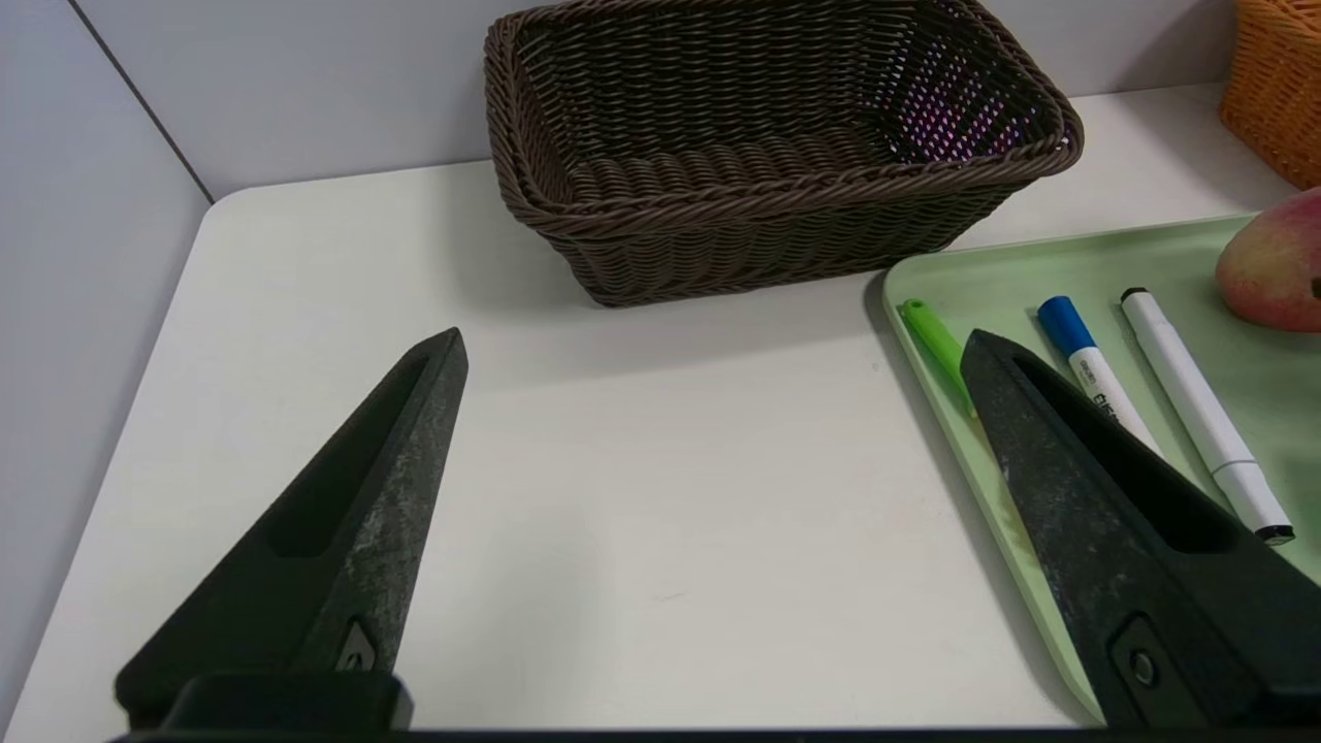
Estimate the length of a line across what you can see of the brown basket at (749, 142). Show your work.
Physical span ≈ 29.4 cm
Edge pixels: (496, 165), (1062, 95)
Span in the image = sqrt((1062 - 496)^2 + (165 - 95)^2) = 570 px
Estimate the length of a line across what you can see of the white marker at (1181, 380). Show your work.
Physical span ≈ 14.6 cm
Edge pixels: (1127, 290), (1279, 543)
Span in the image = sqrt((1279 - 1127)^2 + (543 - 290)^2) = 295 px
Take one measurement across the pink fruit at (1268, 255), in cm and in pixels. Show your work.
Physical span ≈ 6.1 cm
Edge pixels: (1268, 211), (1268, 325)
Span in the image = 325 - 211 = 114 px
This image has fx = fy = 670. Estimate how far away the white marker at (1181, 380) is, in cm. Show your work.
Distance = focal length * physical span / span in the image = 670 * 14.6 / 295 = 33.2 cm
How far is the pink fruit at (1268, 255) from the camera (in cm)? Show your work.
Distance = focal length * physical span / span in the image = 670 * 6.1 / 114 = 35.9 cm
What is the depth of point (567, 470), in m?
0.338
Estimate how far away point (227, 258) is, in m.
0.439
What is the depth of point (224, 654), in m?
0.061
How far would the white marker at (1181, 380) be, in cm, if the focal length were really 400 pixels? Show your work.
Distance = focal length * physical span / span in the image = 400 * 14.6 / 295 = 19.8 cm
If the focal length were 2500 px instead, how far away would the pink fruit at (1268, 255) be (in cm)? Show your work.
Distance = focal length * physical span / span in the image = 2500 * 6.1 / 114 = 133.8 cm
